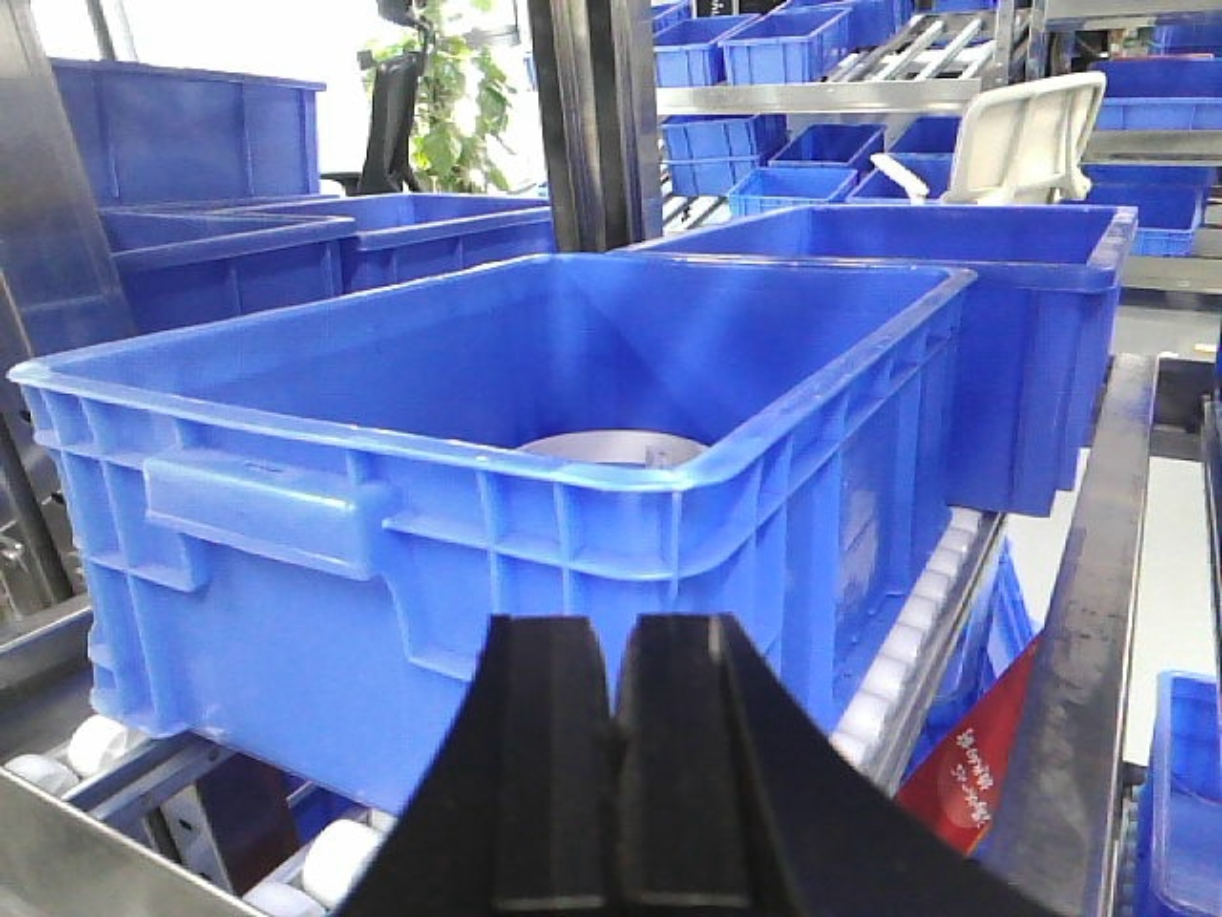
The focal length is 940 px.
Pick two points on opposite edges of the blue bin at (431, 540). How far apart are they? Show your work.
True size: about 44.1 cm
Endpoints: (94, 605), (943, 443)
Size in pixels = sqrt((943 - 94)^2 + (605 - 443)^2) = 864 px
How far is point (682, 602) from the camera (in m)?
0.272
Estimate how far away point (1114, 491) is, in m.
0.625
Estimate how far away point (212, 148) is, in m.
1.227
